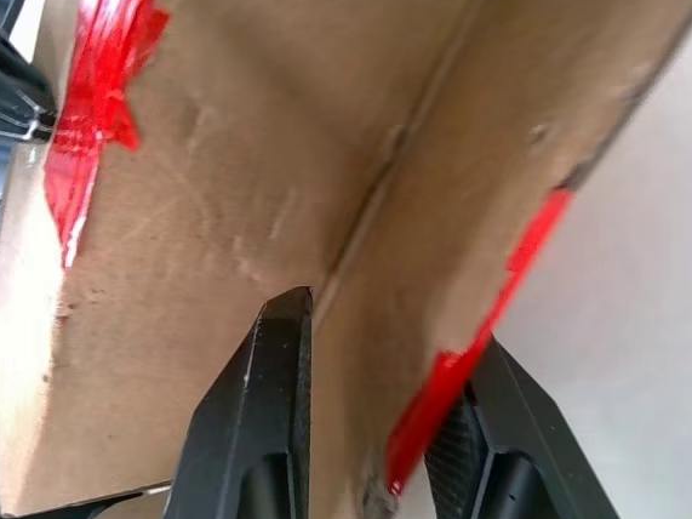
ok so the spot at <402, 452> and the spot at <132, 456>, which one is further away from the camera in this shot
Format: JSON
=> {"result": "spot at <132, 456>"}
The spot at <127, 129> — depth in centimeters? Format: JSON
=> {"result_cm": 6.7}
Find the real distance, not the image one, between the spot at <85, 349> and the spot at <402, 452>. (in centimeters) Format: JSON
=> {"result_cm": 5.9}
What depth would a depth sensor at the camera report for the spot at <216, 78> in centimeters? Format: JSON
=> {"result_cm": 6.6}
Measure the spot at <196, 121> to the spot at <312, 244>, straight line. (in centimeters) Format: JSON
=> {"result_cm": 3.6}
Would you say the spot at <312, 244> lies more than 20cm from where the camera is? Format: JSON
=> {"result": false}
